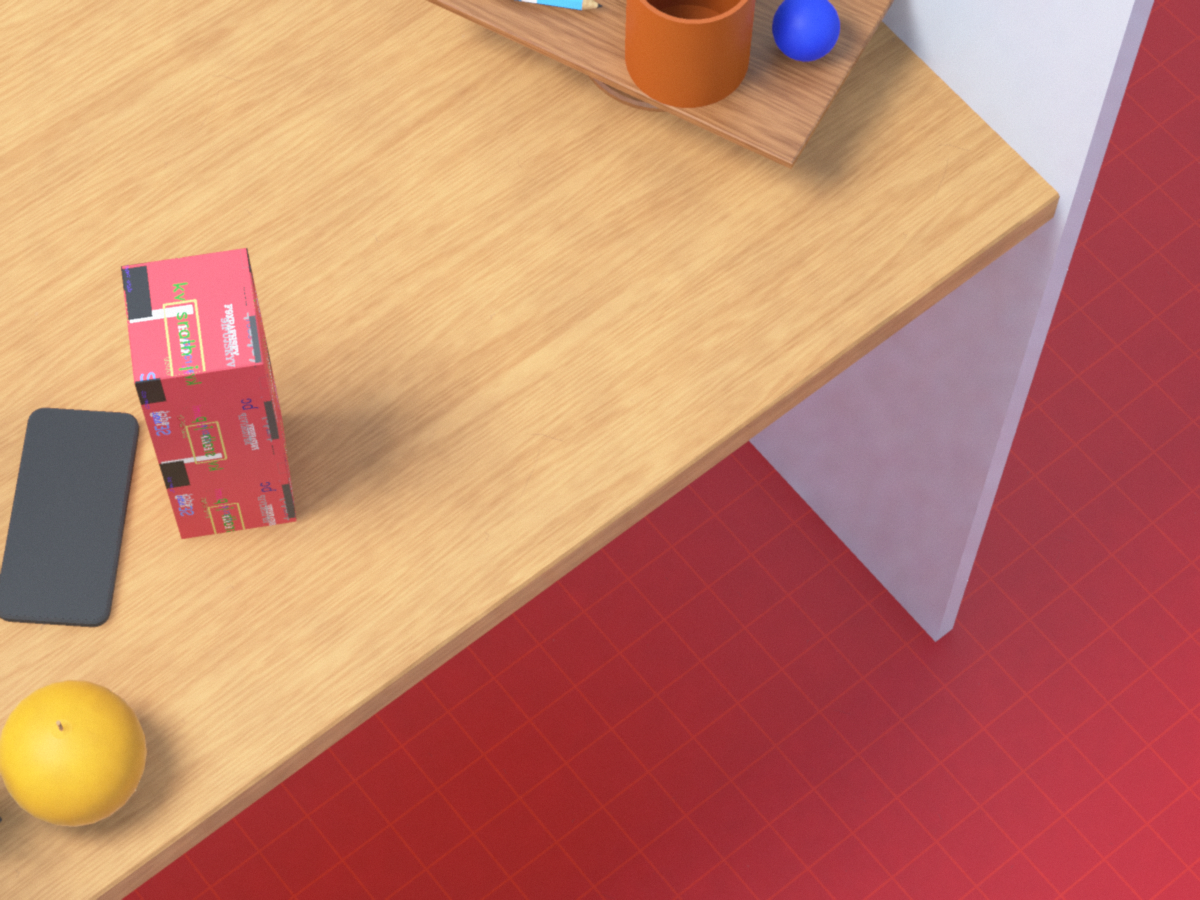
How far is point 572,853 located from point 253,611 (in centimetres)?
76.5

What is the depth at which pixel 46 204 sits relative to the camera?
69.58 inches

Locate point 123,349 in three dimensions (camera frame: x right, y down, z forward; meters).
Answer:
(-0.299, -0.063, 1.721)

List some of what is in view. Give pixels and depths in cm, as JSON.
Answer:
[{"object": "box", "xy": [209, 391], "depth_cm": 150.4}, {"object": "phone", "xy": [68, 517], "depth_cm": 165.9}]

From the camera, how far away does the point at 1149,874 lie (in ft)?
7.674

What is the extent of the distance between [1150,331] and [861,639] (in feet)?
1.389

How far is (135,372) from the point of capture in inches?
58.40

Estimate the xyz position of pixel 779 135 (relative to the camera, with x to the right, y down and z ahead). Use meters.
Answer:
(0.113, -0.197, 1.721)

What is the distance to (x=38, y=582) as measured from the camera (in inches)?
64.57

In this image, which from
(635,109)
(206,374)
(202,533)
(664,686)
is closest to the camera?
(206,374)

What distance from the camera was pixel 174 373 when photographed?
1.483 m

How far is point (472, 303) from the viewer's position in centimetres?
173.8

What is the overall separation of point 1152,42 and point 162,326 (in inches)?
58.84

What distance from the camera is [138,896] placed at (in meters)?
2.322

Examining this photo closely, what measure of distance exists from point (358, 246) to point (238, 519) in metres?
0.211

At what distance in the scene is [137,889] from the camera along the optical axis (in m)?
2.324

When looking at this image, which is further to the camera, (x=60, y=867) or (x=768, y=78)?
(x=768, y=78)

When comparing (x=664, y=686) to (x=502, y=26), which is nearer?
(x=502, y=26)
